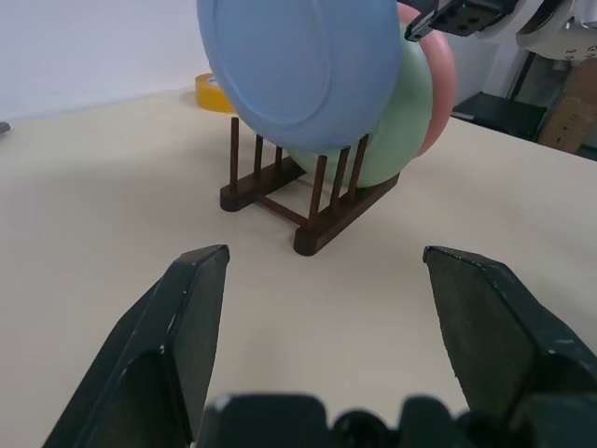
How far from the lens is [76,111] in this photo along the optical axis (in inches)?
20.93

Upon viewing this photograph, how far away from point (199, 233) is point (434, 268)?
0.864 ft

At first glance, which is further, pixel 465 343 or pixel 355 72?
pixel 355 72

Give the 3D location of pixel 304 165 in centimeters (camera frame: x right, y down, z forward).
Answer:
(0.9, -6.6, 39.5)

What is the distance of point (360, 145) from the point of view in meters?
0.329

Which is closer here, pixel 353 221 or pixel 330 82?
pixel 330 82

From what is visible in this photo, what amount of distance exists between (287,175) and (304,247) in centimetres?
12.3

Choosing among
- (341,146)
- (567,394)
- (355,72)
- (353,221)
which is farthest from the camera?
(353,221)

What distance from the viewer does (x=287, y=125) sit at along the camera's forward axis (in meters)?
0.294

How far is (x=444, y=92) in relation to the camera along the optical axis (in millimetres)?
349

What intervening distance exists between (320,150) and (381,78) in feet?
0.282

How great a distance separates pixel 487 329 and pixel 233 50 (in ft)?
0.919

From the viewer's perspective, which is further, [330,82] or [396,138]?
[396,138]

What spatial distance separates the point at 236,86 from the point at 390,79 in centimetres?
12.6

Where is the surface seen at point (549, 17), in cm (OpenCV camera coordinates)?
(16.1, -13.4, 22.9)

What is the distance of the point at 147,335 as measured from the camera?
61 millimetres

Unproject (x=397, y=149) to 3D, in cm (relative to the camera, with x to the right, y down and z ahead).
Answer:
(9.4, -7.2, 34.0)

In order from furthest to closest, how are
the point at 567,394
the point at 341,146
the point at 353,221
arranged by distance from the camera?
the point at 353,221, the point at 341,146, the point at 567,394

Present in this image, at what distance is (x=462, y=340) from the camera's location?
0.082 m

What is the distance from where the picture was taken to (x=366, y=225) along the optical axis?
1.235 feet

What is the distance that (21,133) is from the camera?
1.498 ft

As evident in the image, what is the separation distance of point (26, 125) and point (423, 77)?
0.493 metres

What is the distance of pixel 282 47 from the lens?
0.260 meters
